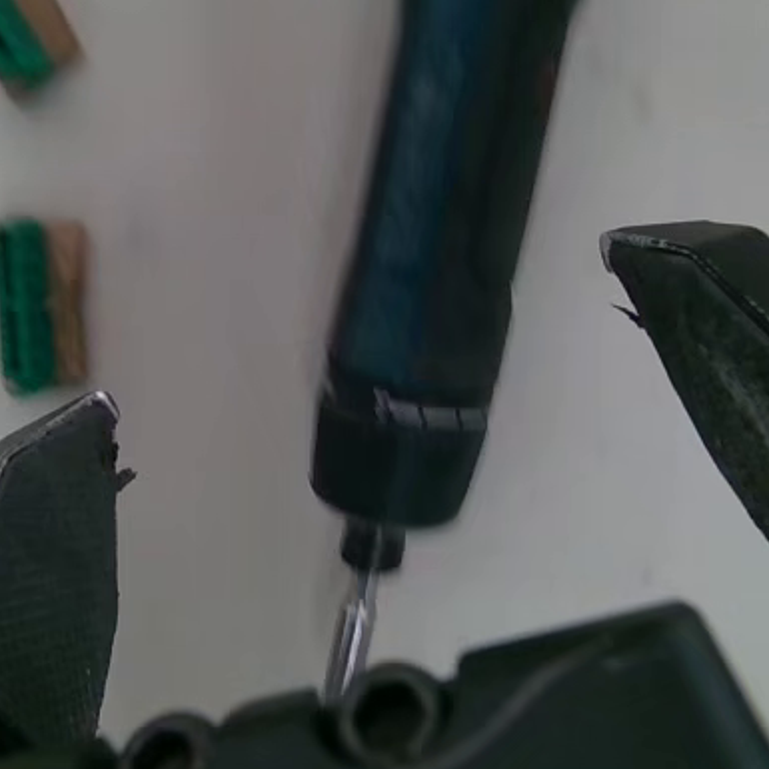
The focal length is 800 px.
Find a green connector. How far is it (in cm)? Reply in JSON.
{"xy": [20, 246], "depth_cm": 19.1}
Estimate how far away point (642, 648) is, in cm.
5.2
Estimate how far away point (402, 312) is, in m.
0.15
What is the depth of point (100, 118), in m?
0.20
